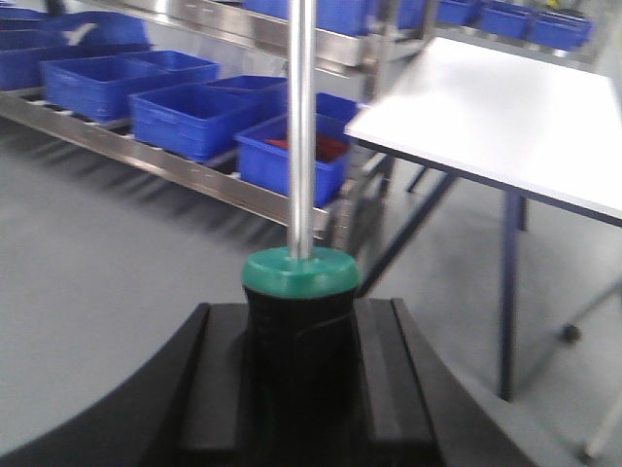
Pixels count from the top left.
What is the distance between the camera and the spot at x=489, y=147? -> 121.2 centimetres
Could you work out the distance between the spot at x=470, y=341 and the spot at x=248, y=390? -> 172.7 centimetres
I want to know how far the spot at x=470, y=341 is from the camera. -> 165.5 centimetres
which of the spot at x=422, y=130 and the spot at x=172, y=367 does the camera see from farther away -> The spot at x=422, y=130
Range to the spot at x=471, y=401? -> 8.3 centimetres
